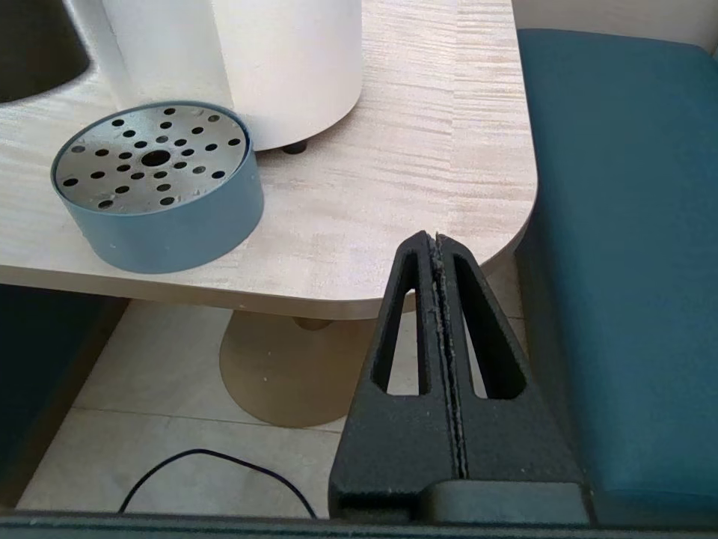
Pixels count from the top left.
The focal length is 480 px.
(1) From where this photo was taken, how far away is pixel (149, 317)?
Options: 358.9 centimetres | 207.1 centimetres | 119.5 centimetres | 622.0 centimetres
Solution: 119.5 centimetres
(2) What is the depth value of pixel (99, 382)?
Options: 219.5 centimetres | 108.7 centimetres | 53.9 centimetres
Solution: 108.7 centimetres
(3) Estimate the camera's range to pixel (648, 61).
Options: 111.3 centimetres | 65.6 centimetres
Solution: 111.3 centimetres
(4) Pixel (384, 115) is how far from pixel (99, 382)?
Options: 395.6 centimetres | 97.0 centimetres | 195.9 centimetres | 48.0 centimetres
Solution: 97.0 centimetres
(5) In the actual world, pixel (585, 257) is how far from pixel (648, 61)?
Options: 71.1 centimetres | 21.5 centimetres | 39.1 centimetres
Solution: 71.1 centimetres
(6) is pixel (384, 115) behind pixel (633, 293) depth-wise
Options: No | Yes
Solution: No
